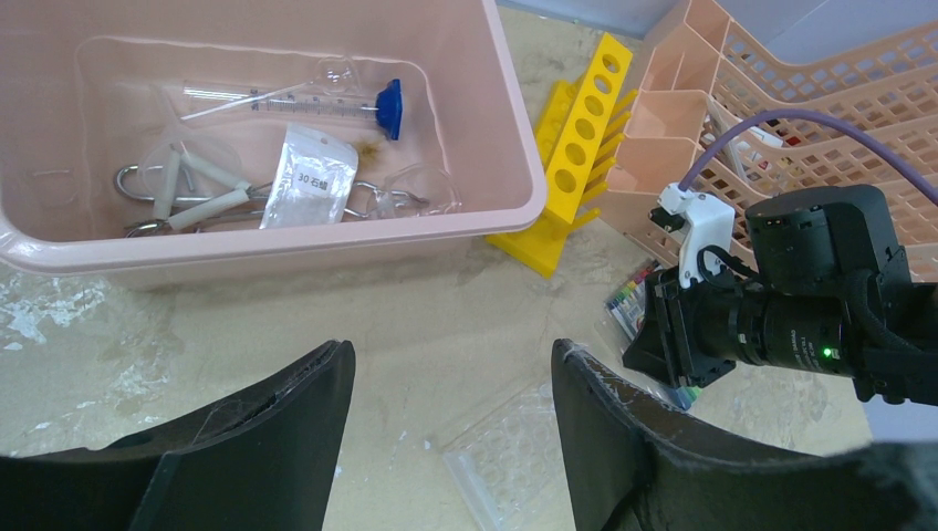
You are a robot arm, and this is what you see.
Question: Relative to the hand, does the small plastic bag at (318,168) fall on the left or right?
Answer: left

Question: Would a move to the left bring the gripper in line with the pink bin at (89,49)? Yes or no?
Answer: yes

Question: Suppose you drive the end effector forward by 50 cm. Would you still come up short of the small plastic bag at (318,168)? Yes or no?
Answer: no

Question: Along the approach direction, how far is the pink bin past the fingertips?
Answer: 24.5 cm

